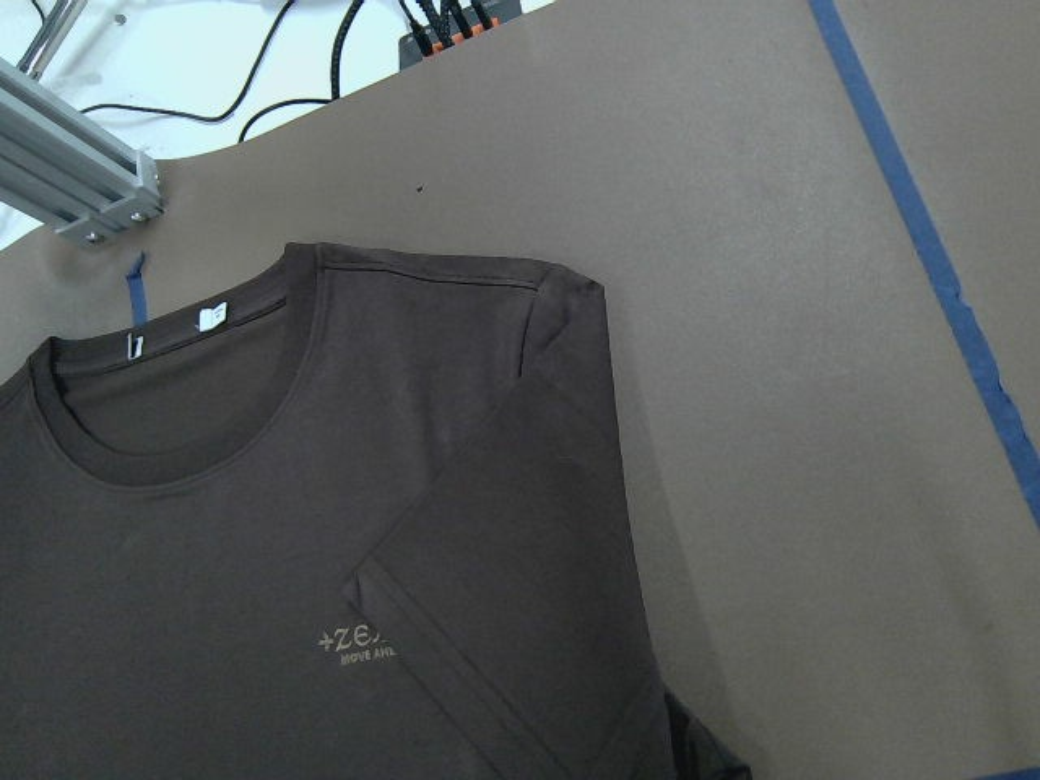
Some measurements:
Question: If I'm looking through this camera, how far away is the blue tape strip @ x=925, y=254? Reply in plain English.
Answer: The blue tape strip @ x=925, y=254 appears at a camera distance of 315 millimetres.

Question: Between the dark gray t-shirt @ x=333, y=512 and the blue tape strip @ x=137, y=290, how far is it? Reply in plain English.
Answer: A string stretched from the blue tape strip @ x=137, y=290 to the dark gray t-shirt @ x=333, y=512 would measure 197 millimetres.

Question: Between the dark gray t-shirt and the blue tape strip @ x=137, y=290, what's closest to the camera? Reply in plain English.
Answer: Depth-wise, of the dark gray t-shirt and the blue tape strip @ x=137, y=290, the nearer is the dark gray t-shirt.

